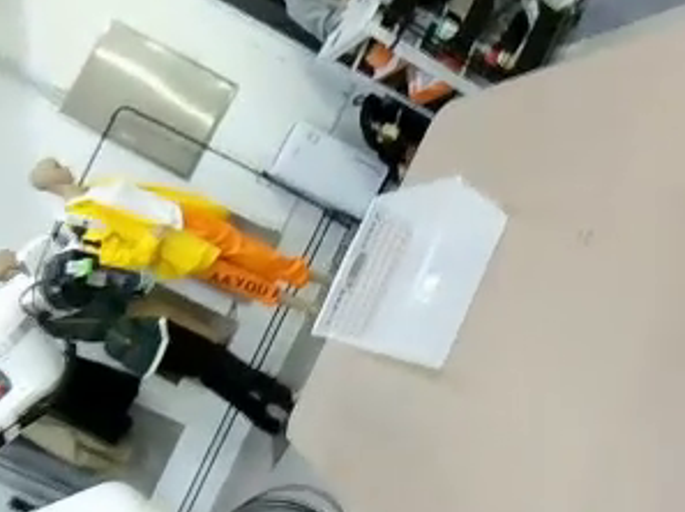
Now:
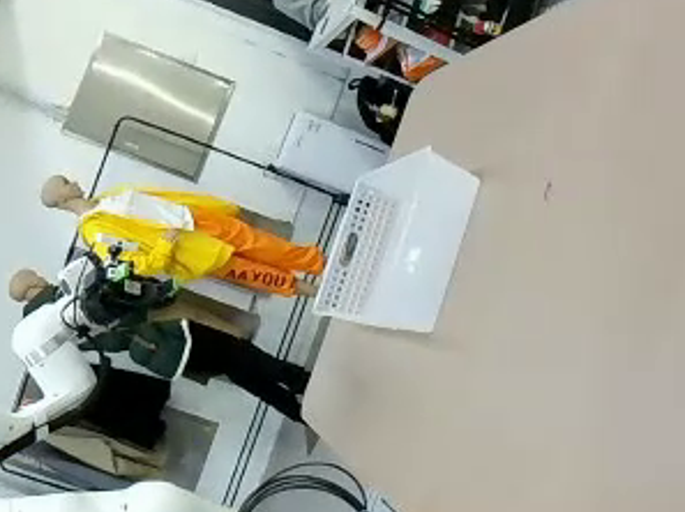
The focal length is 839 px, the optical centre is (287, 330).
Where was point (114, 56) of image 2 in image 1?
[119, 44]
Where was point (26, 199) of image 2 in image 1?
[15, 179]
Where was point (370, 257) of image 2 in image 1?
[377, 281]
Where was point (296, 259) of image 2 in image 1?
[281, 269]
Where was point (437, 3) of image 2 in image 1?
[453, 29]
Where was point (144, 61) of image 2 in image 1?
[149, 53]
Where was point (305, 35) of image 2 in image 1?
[315, 46]
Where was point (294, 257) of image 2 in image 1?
[279, 266]
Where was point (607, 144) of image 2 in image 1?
[655, 196]
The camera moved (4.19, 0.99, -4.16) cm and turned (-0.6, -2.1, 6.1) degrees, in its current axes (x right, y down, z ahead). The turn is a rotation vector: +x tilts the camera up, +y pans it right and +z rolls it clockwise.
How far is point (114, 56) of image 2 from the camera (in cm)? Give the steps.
Match in image 1: (119, 44)
Lens distortion: too large to triangulate
Estimated depth: about 435.3 cm
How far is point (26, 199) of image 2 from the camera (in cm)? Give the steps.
Match in image 1: (15, 179)
Lens distortion: too large to triangulate
Estimated depth: about 439.1 cm
